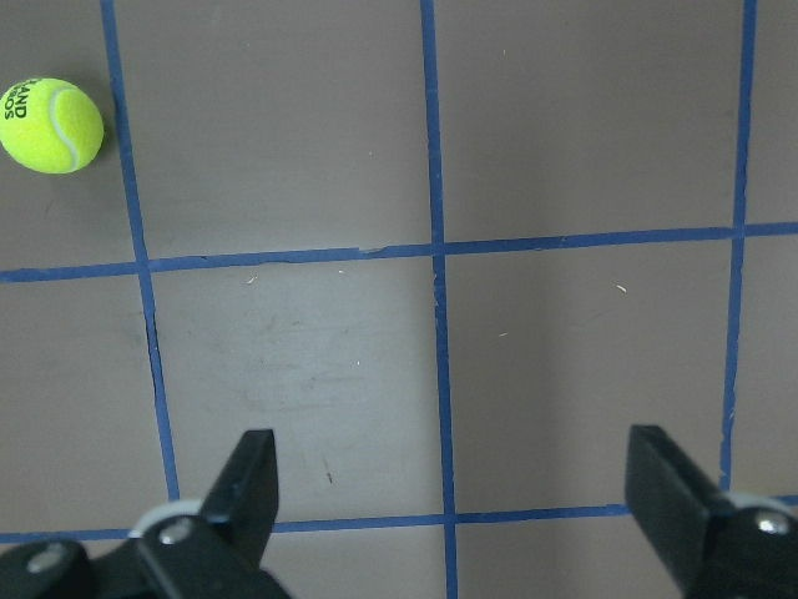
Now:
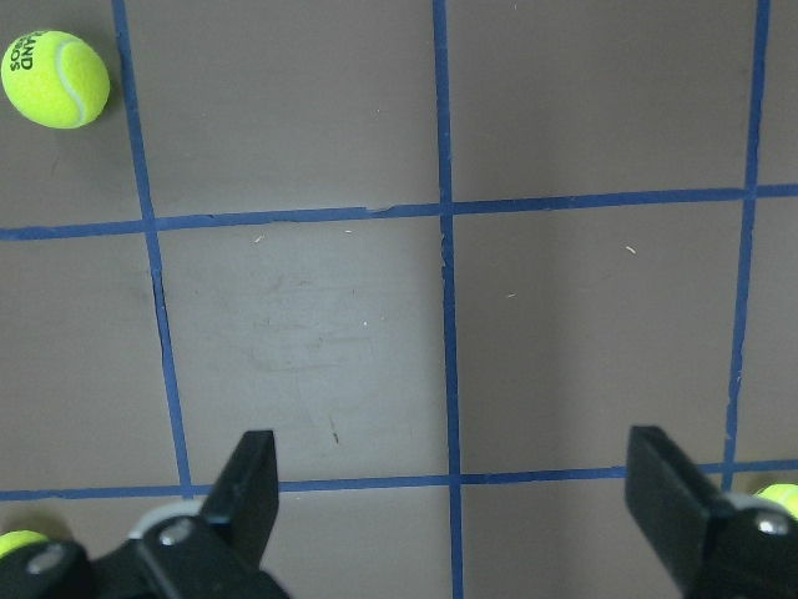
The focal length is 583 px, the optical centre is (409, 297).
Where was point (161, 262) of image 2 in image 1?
[154, 303]
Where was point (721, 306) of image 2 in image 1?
[713, 343]
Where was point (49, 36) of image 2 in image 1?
[43, 84]
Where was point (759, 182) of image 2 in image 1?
[748, 222]
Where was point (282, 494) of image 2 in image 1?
[275, 532]
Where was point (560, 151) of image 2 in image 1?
[550, 192]
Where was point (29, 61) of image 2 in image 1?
[23, 110]
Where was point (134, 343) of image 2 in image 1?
[126, 384]
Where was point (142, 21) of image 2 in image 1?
[136, 67]
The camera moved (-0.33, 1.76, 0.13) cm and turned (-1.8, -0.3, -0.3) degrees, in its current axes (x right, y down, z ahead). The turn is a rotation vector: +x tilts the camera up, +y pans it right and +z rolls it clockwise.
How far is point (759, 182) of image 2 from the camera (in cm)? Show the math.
In image 1: (748, 222)
Lens distortion: small
With the camera's turn undone = (748, 222) rotated by (1.8, 0.3, 0.3) degrees = (754, 205)
Shift in y = 205 - 182 = 23 px
Pixels from centre = 205 - 297 = -92 px
Depth = (focal length · move down - pixels from centre · move ahead) / shift = (583 · 1.76 - (-92) · 0.13) / 23 = (1026.08 - (-11.96)) / 23 = 1038.04 / 23 = 45.1 cm
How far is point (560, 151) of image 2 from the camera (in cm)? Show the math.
In image 1: (550, 192)
Lens distortion: small
With the camera's turn undone = (550, 192) rotated by (1.8, 0.3, 0.3) degrees = (555, 174)
Shift in y = 174 - 151 = 23 px
Pixels from centre = 174 - 297 = -123 px
Depth = (focal length · move down - pixels from centre · move ahead) / shift = (583 · 1.76 - (-123) · 0.13) / 23 = (1026.08 - (-15.99)) / 23 = 1042.07 / 23 = 45.3 cm
